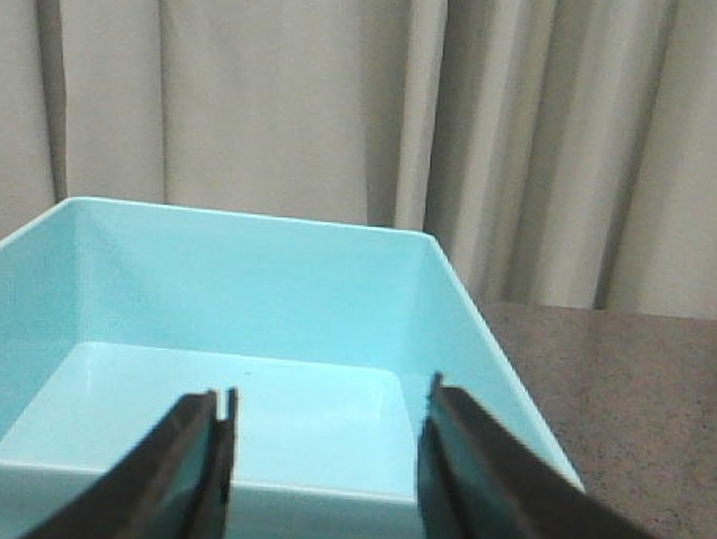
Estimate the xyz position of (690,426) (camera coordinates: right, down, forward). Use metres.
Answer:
(0.216, 0.102, 0.521)

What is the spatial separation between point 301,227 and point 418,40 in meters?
0.238

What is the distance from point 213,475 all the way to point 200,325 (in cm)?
41.9

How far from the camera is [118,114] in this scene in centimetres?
64.4

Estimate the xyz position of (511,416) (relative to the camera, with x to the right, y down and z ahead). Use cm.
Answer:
(5.5, 5.3, 28.1)

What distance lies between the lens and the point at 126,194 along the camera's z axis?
0.672 m

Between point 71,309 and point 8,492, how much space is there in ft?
0.999

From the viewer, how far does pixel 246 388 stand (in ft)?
1.590

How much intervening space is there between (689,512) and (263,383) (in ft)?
0.822

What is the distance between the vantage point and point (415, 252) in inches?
20.10

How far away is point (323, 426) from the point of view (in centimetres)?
45.0

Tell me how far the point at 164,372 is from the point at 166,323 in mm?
39

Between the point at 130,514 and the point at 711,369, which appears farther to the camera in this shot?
the point at 711,369

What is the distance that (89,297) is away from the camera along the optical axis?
507 millimetres

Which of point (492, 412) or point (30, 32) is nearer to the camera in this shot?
point (492, 412)

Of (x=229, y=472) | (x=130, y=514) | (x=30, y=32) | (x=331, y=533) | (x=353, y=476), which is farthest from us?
(x=30, y=32)

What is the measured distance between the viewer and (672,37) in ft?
2.314

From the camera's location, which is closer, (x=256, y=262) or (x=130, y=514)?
(x=130, y=514)

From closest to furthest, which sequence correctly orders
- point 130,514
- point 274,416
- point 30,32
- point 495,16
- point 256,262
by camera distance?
1. point 130,514
2. point 274,416
3. point 256,262
4. point 30,32
5. point 495,16

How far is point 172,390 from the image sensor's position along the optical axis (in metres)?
0.469

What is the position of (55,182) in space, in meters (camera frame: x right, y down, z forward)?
(-0.270, -0.078, 0.678)

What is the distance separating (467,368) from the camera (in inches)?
13.79

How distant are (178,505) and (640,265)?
0.729 meters
